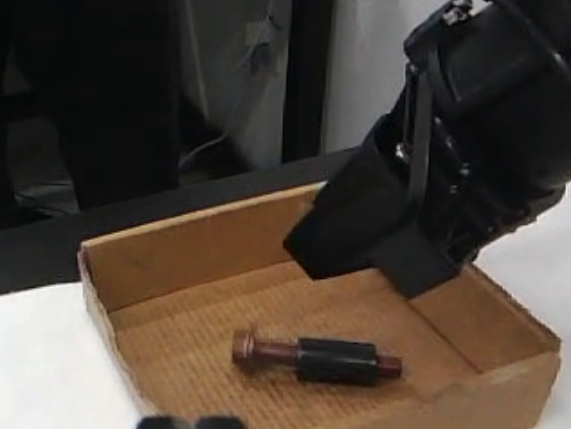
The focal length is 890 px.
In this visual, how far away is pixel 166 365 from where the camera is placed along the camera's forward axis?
1.333ft

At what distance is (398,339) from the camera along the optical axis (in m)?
0.43

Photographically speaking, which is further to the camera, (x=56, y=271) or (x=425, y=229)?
(x=56, y=271)

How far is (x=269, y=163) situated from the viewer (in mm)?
1784

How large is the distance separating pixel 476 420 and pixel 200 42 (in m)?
1.66

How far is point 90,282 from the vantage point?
1.340ft

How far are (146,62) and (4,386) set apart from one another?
0.51 meters

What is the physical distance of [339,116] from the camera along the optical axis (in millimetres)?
1519

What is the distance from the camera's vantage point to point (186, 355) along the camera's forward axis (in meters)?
0.41

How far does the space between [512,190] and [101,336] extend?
20.2 cm

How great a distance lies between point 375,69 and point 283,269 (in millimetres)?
953

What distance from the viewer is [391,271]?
330 mm

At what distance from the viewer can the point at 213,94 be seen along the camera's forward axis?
195.2 cm

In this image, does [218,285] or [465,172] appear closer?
[465,172]

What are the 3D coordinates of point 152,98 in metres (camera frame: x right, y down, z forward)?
(-0.132, -0.116, 0.874)

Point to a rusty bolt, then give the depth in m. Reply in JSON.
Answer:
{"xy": [247, 350], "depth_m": 0.399}

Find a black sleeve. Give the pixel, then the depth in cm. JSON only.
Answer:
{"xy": [332, 359], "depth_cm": 39.5}

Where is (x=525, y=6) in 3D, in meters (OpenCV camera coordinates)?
(0.070, -0.062, 0.278)
